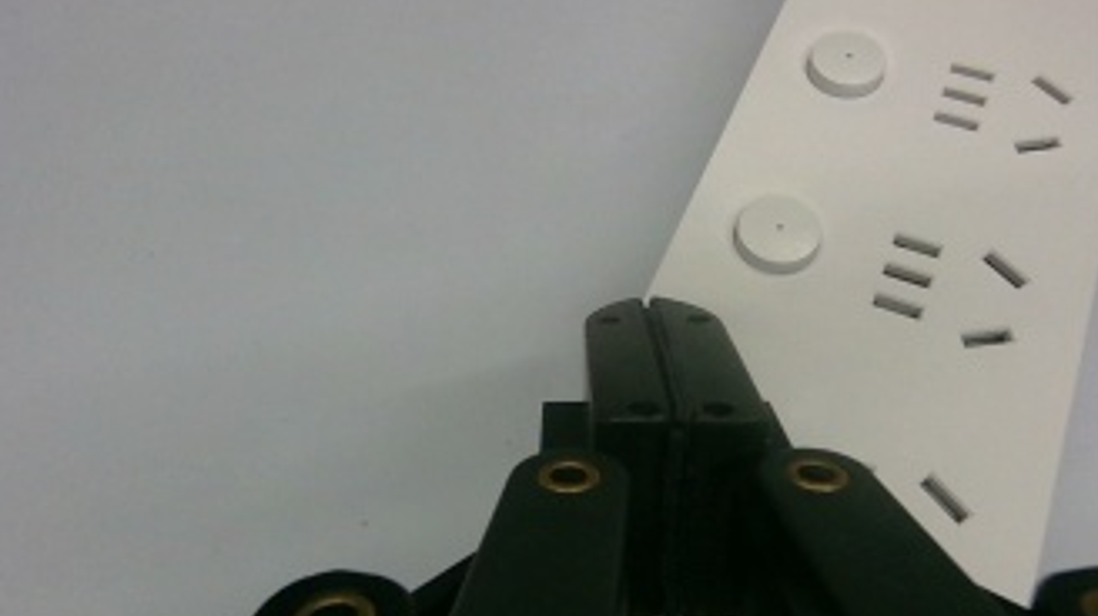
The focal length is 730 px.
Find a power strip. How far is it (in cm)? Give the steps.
Pixel: (888, 242)
Endpoints: (683, 216), (1089, 300)
Size in pixels = sqrt((1089 - 683)^2 + (300 - 216)^2) = 415 px
Real size ≈ 6.7 cm
Distance = focal length * real size / size in pixels = 730 * 6.7 / 415 = 11.8 cm
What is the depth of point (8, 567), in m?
0.140
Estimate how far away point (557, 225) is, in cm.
16.6
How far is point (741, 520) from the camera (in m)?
0.082
